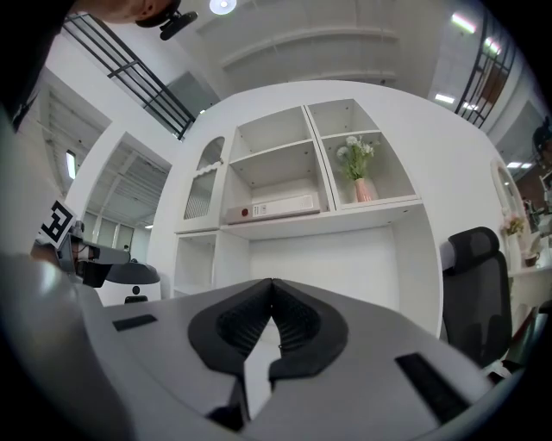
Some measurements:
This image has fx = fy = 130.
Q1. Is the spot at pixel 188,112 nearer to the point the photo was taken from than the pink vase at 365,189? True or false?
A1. false

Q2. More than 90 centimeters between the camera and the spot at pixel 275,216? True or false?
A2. false

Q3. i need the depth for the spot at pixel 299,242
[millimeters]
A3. 605 millimeters

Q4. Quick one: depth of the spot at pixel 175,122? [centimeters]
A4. 170.8 centimeters

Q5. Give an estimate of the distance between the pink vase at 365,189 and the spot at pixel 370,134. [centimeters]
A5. 23.7 centimeters

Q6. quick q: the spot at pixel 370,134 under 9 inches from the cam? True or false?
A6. false

